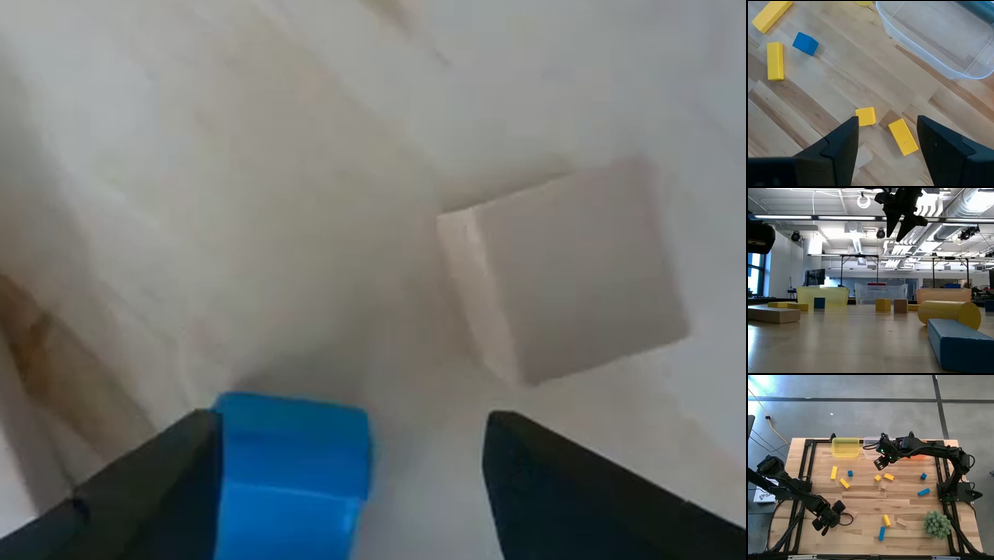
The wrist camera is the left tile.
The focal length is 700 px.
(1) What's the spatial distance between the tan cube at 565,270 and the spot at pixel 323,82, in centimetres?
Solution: ~5.9cm
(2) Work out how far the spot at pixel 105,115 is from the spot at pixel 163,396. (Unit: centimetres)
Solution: ~5.7cm
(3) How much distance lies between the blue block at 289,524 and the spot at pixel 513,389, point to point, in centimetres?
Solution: ~5.5cm
